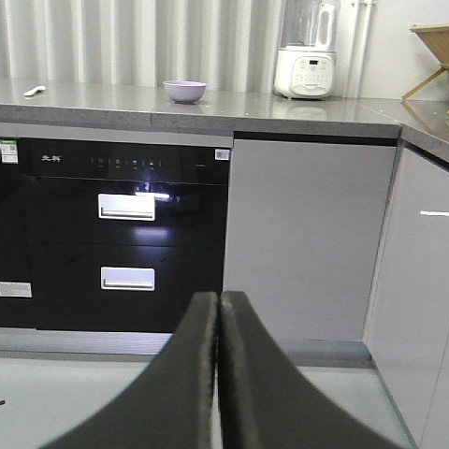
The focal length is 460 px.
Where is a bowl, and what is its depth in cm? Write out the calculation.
Location: (181, 91)
Opposite edges: (166, 92), (203, 92)
Size in pixels = 203 - 166 = 37 px
Real size ≈ 11.4 cm
Depth = focal length * real size / size in pixels = 460 * 11.4 / 37 = 141.7 cm
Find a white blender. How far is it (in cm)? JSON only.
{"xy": [305, 70], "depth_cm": 163.6}
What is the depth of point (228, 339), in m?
0.093
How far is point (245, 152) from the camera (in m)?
1.313
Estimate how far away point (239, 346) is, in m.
0.089
